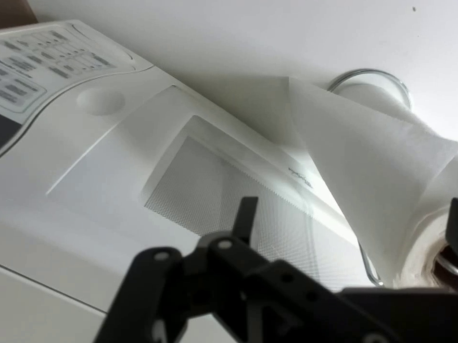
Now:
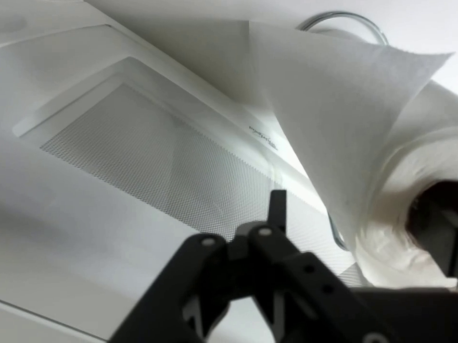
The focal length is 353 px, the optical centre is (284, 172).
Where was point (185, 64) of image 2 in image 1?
[232, 112]
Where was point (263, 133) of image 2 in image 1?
[300, 173]
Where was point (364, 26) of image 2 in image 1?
[389, 80]
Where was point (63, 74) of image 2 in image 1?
[154, 142]
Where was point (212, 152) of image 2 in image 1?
[258, 192]
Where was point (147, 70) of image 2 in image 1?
[206, 124]
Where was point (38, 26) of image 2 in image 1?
[131, 99]
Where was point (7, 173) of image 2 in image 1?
[141, 235]
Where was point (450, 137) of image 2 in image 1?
out of view
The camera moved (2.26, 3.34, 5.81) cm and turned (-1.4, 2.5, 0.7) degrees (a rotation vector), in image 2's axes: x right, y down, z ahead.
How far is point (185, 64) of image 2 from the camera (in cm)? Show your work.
In image 1: (232, 112)
Lens distortion: small
Corrected for the turn = (232, 112) rotated by (1.4, -2.5, -0.7) degrees = (215, 103)
Parallax in y = 103 - 64 = 39 px
Pixels from centre = 103 - 172 = -69 px
Depth = (focal length * move down - pixels from centre * move ahead) / parallax = (353 * 3.34 - (-69) * 5.81) / 39 = (1179.02 - (-400.89)) / 39 = 1579.91 / 39 = 40.5 cm
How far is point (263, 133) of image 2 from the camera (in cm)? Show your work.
In image 1: (300, 173)
Lens distortion: small
Corrected for the turn = (300, 173) rotated by (1.4, -2.5, -0.7) degrees = (285, 164)
Parallax in y = 164 - 133 = 31 px
Pixels from centre = 164 - 172 = -8 px
Depth = (focal length * move down - pixels from centre * move ahead) / parallax = (353 * 3.34 - (-8) * 5.81) / 31 = (1179.02 - (-46.48)) / 31 = 1225.5 / 31 = 39.5 cm
